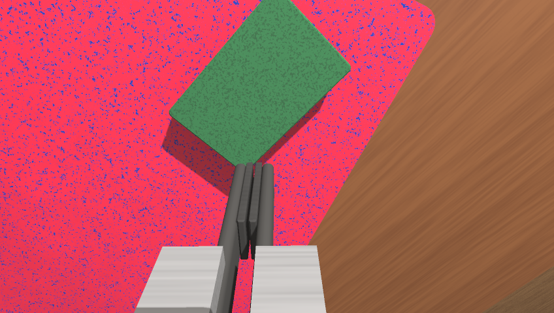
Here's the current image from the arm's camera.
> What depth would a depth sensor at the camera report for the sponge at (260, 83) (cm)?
about 22.0 cm
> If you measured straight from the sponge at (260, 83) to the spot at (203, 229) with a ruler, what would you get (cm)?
about 15.9 cm
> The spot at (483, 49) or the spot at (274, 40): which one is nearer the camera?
the spot at (274, 40)
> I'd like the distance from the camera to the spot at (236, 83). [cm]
about 22.0 cm
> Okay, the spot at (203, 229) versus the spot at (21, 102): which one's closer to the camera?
the spot at (21, 102)
